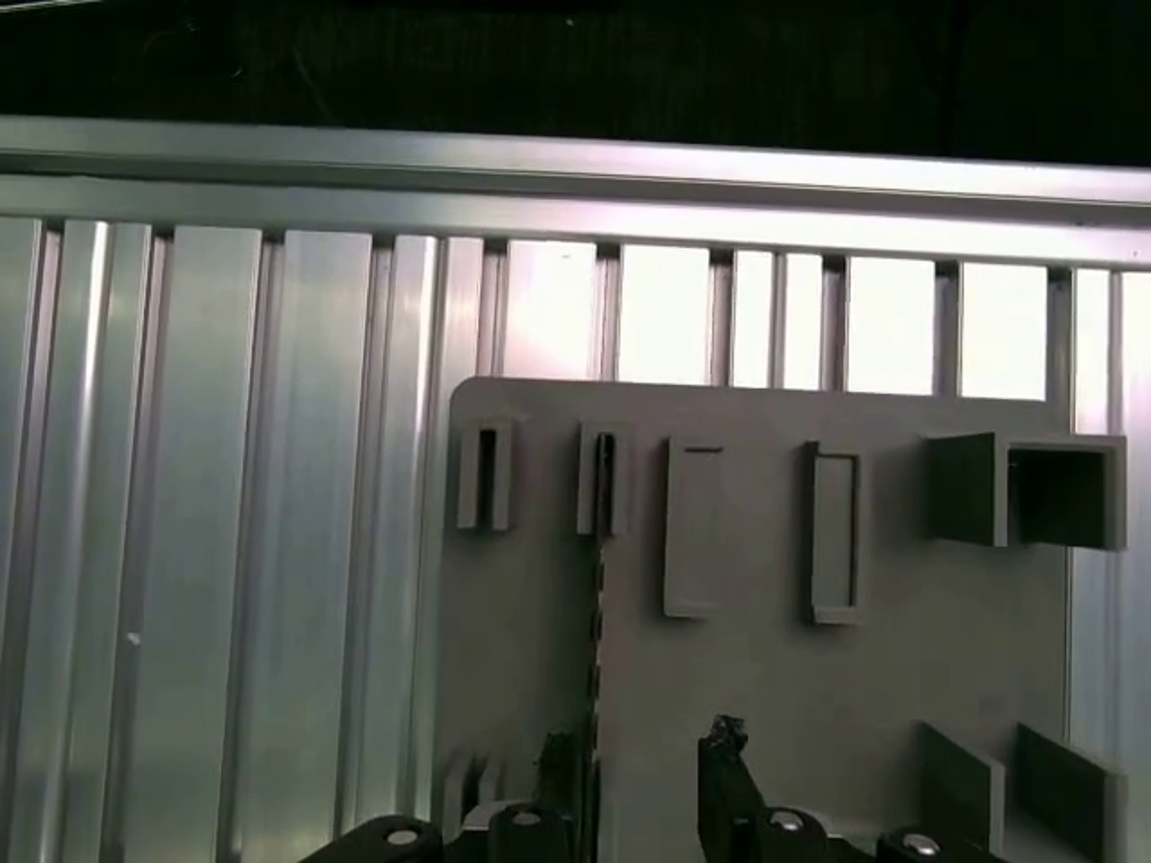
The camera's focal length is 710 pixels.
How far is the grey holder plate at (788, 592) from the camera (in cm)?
23.7
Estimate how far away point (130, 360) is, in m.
0.25
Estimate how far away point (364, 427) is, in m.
0.25
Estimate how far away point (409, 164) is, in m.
0.25
